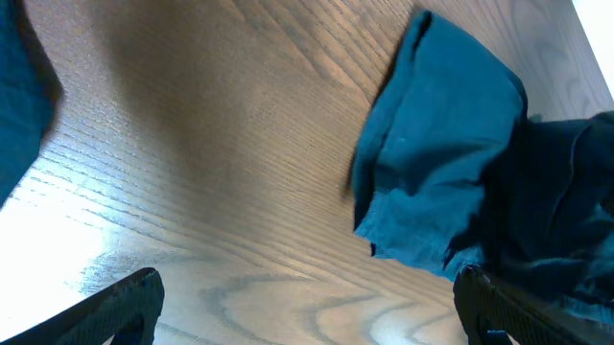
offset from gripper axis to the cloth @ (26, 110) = left: 5.9 inches / up: 1.2 inches
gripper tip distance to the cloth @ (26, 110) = 7.0 inches
